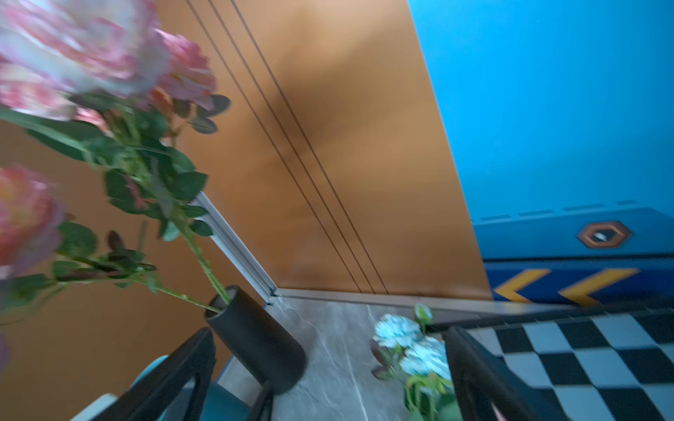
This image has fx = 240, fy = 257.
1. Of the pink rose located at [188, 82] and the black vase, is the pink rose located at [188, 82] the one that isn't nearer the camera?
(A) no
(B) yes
A
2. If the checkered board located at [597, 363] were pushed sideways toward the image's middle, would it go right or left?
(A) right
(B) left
B
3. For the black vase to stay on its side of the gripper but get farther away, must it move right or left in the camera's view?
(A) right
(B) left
B
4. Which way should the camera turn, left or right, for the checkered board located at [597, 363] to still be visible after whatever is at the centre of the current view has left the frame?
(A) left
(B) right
B
